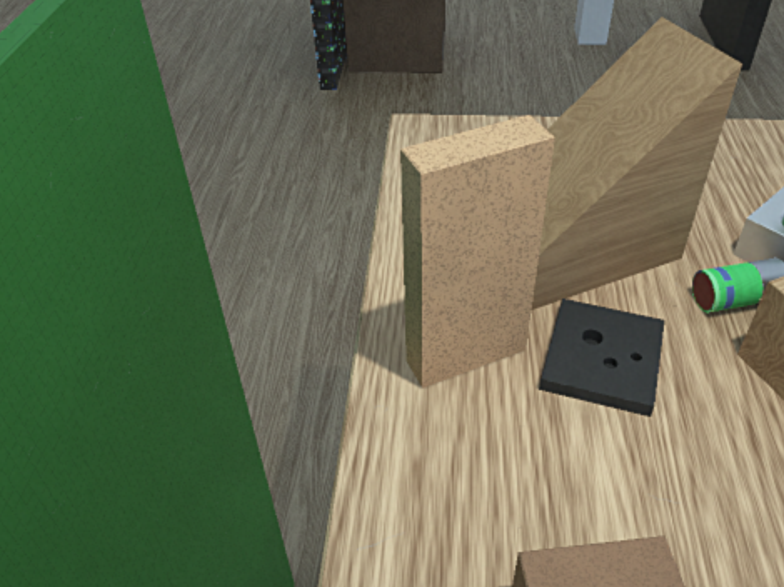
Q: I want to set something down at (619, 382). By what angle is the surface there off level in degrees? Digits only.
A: 0
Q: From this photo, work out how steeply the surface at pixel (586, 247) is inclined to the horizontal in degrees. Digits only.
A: 90
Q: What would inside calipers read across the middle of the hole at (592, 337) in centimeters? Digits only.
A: 1.2
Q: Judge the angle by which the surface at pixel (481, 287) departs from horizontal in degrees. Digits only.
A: 90
